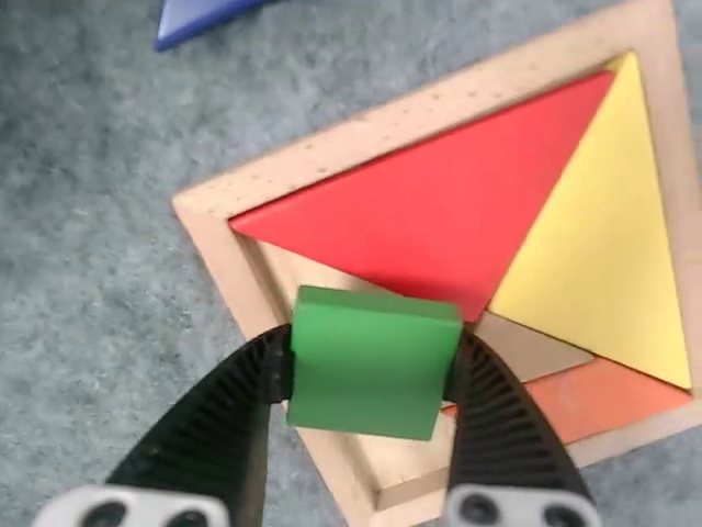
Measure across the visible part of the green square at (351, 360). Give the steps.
True size ≈ 3.7 cm
Edges: (292, 354), (451, 372)
Size in the image = √((451 − 292)² + (372 − 354)²) = 160 px
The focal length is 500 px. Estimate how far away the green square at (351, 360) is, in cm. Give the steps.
Depth = focal length × true size / size in the image = 500 × 3.7 / 160 = 11.6 cm
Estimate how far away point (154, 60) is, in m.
0.12
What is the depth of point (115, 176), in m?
0.13
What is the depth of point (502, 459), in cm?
8.4
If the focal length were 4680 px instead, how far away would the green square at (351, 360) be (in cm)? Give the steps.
Depth = focal length × true size / size in the image = 4680 × 3.7 / 160 = 108.2 cm
